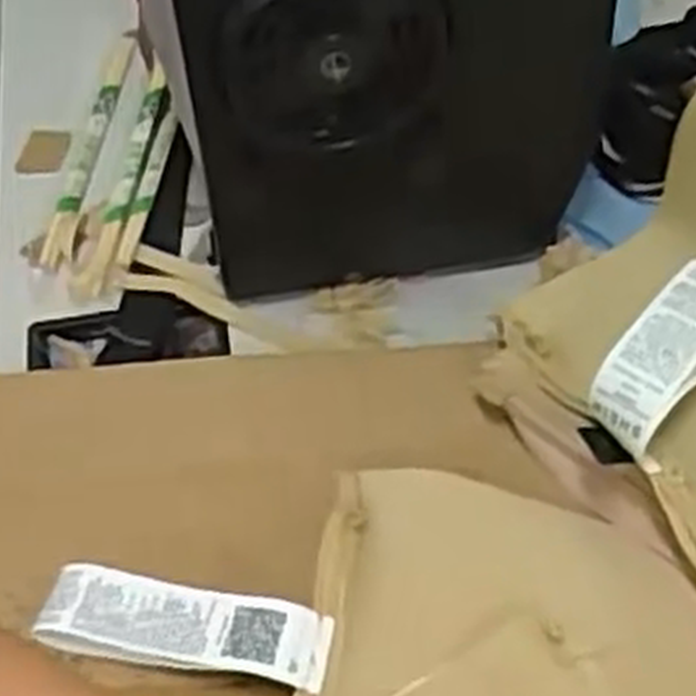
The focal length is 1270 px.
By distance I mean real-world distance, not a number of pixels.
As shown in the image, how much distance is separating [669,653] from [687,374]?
10.4 cm

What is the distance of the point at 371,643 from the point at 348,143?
0.679 ft

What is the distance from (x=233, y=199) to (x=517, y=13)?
0.15 metres

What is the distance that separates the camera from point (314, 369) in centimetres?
59.1

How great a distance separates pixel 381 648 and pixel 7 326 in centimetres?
28.0

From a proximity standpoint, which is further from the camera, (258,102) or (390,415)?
(390,415)

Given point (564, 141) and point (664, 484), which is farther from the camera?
point (564, 141)

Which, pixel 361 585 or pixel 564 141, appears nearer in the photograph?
pixel 361 585

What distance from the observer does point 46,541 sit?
0.56 metres

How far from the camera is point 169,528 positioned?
0.56 m

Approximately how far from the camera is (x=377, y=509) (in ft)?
1.71

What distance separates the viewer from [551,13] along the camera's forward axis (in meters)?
0.52

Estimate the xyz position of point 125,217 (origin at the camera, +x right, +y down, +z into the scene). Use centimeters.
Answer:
(-11.9, -7.0, 67.2)

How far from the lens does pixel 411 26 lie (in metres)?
0.50

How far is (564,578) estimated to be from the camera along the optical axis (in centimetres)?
49.1

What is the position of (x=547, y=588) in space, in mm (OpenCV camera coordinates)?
(74, 89, 487)

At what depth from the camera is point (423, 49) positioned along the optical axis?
1.671ft

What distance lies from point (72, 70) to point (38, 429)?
789mm

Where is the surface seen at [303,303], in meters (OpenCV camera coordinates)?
(-0.023, -0.023, 0.634)

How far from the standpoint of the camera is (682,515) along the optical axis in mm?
501

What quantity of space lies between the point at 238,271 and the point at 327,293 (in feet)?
0.16
